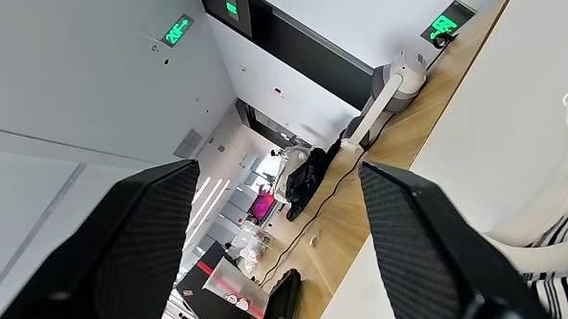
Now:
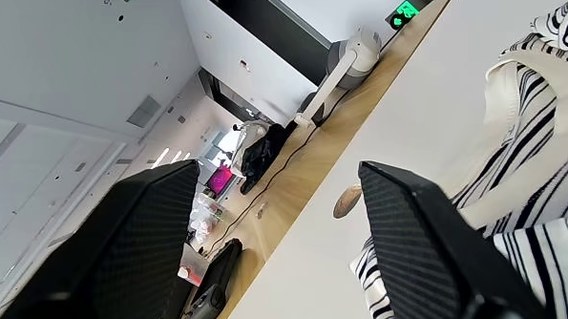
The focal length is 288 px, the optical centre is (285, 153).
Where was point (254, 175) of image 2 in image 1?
[299, 201]
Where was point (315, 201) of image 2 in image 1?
hidden
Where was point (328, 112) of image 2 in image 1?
[375, 135]
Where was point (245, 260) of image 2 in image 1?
[307, 291]
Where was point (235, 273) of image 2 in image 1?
[297, 305]
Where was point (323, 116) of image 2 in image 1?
[369, 140]
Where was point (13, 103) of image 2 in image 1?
[77, 146]
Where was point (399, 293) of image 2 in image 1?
on the gripper
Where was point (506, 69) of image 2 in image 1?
out of view
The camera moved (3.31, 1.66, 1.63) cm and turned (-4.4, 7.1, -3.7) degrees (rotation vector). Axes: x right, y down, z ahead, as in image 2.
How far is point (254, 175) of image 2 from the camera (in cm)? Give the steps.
In image 1: (299, 201)
Lens distortion: small
With the camera's turn undone = (299, 201) rotated by (4.4, -7.1, 3.7) degrees = (261, 178)
Disparity in x = 261 - 254 = 7 px, too small to triangulate
Depth by eye ≈ 127.6 cm
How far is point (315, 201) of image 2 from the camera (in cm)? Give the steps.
In image 1: hidden, so can't triangulate
Depth by eye ≈ 42.7 cm
